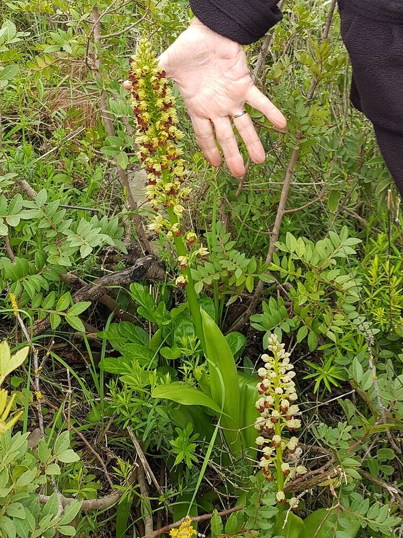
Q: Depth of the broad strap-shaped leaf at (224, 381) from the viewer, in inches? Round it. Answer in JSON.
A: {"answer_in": 47}
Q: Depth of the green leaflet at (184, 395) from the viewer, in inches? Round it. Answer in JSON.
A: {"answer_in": 45}
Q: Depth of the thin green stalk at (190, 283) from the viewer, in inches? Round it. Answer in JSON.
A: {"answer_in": 47}
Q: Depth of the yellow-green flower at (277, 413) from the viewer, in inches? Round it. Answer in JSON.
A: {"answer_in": 40}
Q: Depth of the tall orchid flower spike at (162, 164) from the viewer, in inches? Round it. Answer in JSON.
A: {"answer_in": 43}
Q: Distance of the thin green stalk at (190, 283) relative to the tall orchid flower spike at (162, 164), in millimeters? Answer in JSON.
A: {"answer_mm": 189}
